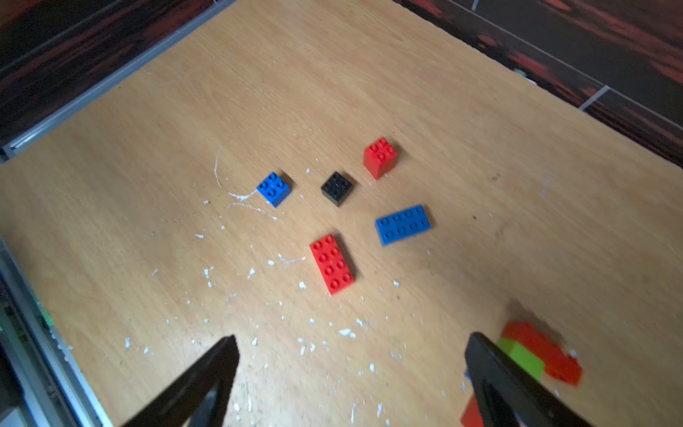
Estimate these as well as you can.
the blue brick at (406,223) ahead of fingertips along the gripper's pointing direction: 200 millimetres
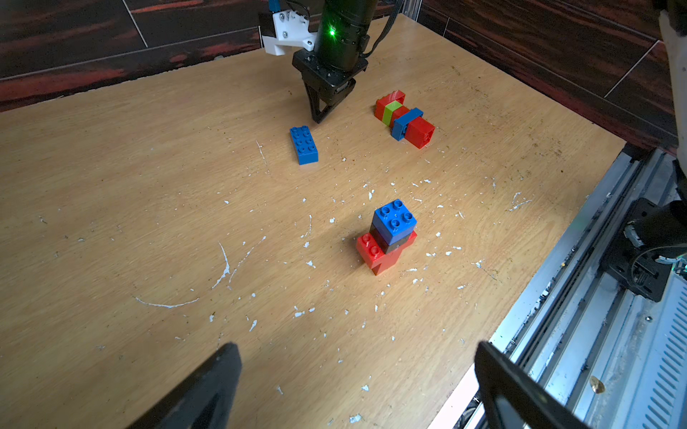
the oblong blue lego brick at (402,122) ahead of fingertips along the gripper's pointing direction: 389 millimetres
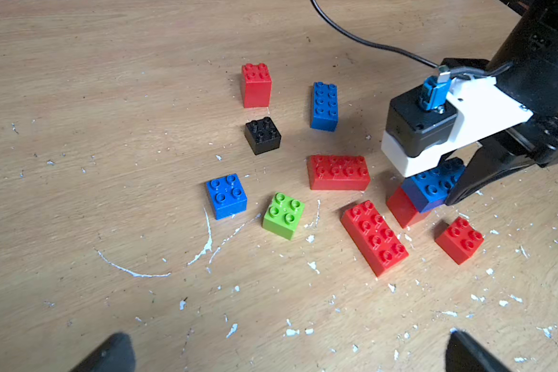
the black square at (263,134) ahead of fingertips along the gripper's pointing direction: 269 millimetres
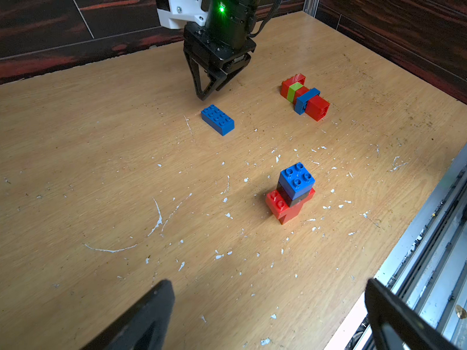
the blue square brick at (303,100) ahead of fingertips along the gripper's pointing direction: 390 millimetres
